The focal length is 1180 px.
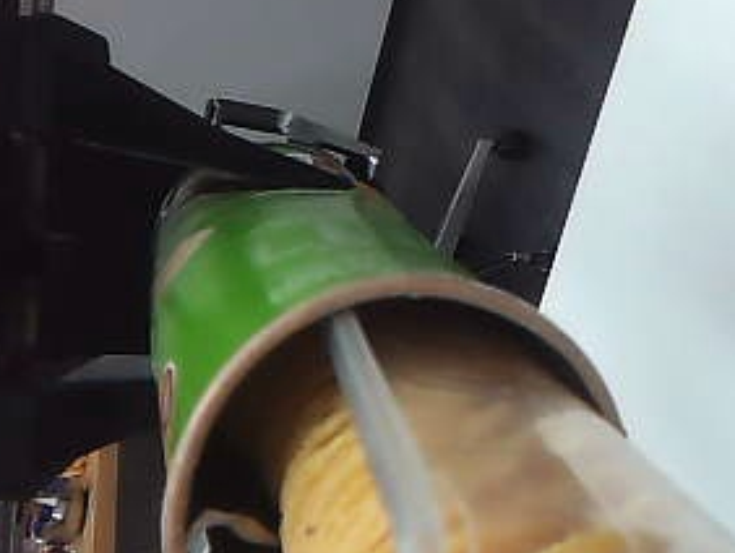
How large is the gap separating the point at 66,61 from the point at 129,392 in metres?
0.09

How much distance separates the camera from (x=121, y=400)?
322 millimetres

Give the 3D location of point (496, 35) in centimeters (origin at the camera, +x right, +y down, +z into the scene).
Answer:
(28.6, -53.5, 263.0)

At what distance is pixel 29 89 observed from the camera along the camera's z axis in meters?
0.30

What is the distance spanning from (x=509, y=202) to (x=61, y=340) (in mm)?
2100

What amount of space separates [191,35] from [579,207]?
2.44 m

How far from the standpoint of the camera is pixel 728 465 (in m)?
0.41

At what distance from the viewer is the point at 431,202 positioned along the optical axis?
2859mm

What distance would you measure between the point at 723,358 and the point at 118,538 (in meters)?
1.70

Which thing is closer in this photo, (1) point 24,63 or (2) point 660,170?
(1) point 24,63

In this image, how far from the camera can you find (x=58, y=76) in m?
0.30

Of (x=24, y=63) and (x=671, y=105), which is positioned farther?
(x=671, y=105)

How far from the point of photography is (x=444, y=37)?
9.727 feet

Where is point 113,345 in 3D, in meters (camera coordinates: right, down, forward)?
(-0.066, 0.018, 0.320)

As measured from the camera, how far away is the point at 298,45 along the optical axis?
300.0cm

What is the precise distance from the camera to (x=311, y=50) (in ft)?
9.89

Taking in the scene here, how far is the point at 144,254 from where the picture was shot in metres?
0.32

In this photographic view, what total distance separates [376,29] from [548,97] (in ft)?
2.90

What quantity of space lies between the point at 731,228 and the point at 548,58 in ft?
6.39

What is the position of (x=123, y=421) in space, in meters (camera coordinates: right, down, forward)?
(-0.064, 0.038, 0.324)
